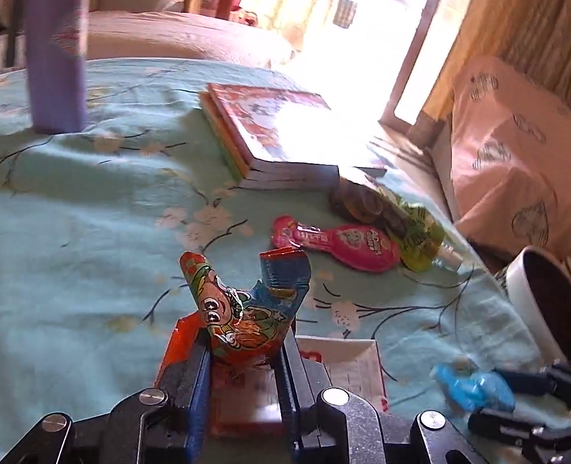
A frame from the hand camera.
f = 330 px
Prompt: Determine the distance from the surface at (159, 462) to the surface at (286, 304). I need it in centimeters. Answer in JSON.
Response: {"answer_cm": 6.0}

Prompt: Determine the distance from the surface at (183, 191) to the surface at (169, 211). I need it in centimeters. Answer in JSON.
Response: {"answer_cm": 2.3}

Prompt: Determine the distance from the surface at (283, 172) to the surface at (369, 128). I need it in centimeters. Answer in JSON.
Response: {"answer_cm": 194.1}

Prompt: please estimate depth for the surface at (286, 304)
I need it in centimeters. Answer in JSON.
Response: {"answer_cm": 10.1}

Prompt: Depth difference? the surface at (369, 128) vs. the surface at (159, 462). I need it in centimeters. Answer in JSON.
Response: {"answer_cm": 196.5}

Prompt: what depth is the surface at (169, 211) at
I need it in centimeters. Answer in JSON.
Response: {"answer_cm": 23.3}

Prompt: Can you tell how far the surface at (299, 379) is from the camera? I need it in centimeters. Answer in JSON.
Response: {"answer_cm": 8.5}

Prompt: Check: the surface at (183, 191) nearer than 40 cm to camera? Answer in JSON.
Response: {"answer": true}

